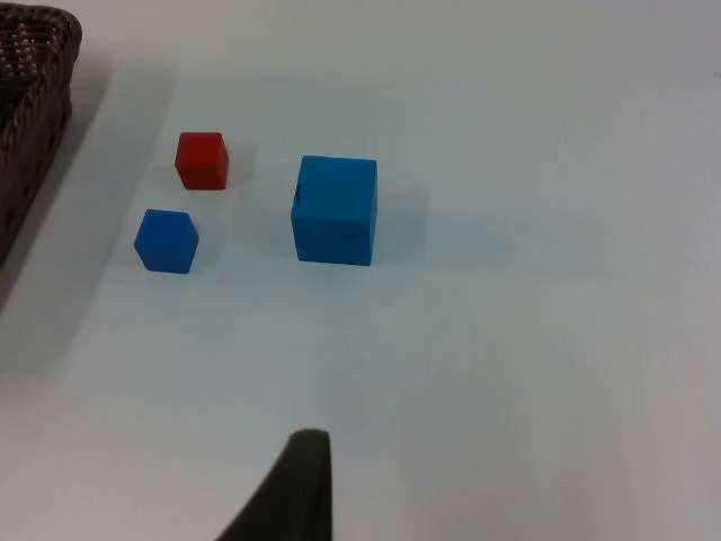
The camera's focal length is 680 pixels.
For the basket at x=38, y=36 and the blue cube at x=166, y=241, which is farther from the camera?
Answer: The basket sits farther back.
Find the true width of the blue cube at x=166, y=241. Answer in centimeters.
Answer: Best guess: 3.8 centimeters.
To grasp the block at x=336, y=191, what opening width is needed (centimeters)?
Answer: Best guess: 5.2 centimeters.
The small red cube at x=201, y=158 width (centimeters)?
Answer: 3.7 centimeters, roughly.
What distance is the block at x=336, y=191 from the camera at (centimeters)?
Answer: Its depth is about 42.4 centimeters.
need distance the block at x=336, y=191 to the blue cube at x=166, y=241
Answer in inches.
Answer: I'd say 4.4 inches.
